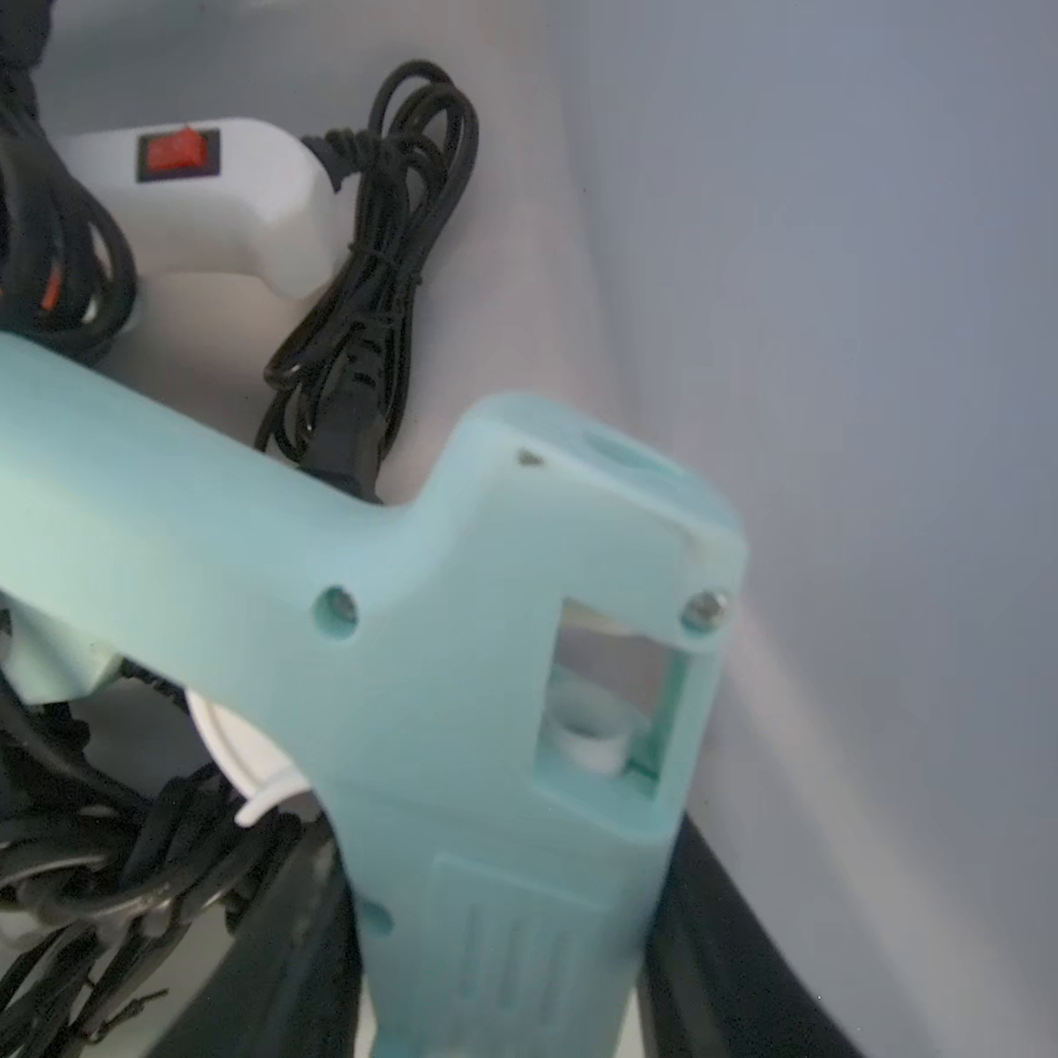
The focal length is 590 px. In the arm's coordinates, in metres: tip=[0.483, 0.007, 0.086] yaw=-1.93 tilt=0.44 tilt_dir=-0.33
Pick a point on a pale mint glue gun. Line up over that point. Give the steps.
Pale mint glue gun: at (271, 566)
Going straight down, the gripper lands at: (505, 852)
Offset right in the picture ≈ -0.027 m
Offset up in the picture ≈ 0.046 m
Picture right, in the arm's axes = (cos(yaw), sin(yaw)) = (cos(-1.93), sin(-1.93)) = (-0.352, -0.936)
Picture up, in the arm's axes = (-sin(yaw), cos(yaw)) = (0.936, -0.352)
Move = offset right · picture right + offset up · picture up = -0.027 · (-0.352, -0.936) + 0.046 · (0.936, -0.352) = (0.053, 0.009) m
Goal = tip + move = (0.483, 0.007) + (0.053, 0.009) = (0.536, 0.016) m
Length of the move = √(0.053² + 0.009²) = 0.054 m
Lined up before the move (within 0.02 m)? 0.054 ≥ 0.02, so no
